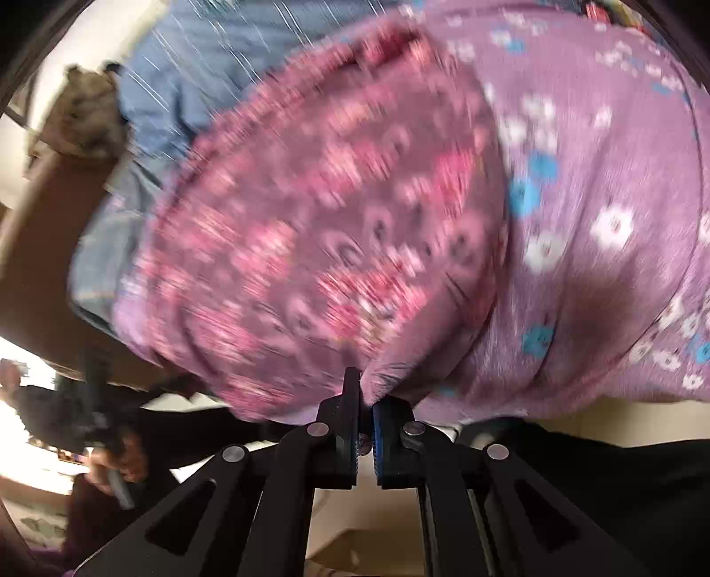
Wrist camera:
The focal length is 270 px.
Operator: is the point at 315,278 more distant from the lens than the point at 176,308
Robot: No.
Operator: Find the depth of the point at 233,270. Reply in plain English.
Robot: It's 207 millimetres away.
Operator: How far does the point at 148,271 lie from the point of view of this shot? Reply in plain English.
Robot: Looks like 277 millimetres.
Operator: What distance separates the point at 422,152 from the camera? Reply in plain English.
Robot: Roughly 137 millimetres.
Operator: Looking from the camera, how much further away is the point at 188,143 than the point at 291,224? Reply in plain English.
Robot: Roughly 340 millimetres.
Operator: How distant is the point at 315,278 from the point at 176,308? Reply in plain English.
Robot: I'd say 190 millimetres.
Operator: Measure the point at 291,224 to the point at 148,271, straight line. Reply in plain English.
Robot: My estimate is 251 millimetres.
